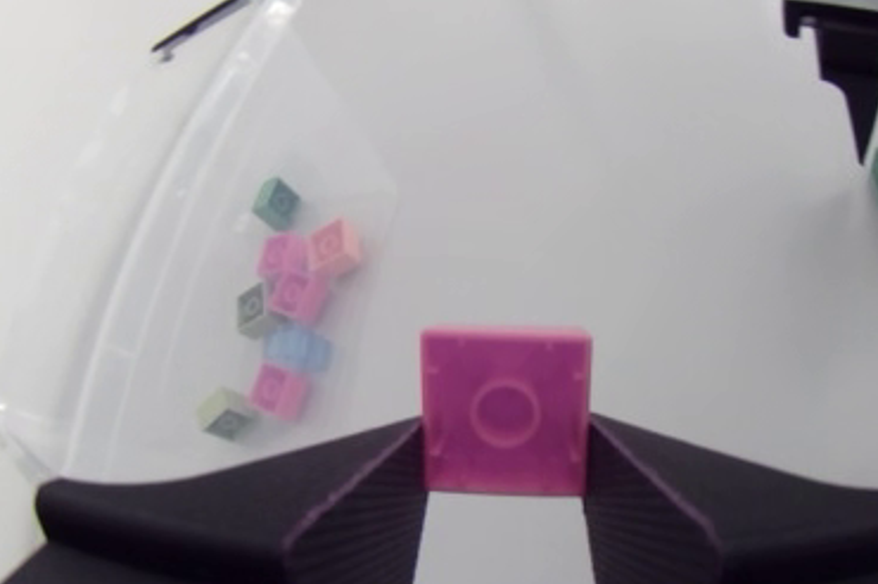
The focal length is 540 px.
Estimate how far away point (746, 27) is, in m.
0.328
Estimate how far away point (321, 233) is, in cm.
30.8
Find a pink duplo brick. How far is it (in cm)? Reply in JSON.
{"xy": [506, 373], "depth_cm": 9.4}
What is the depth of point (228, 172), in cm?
21.2
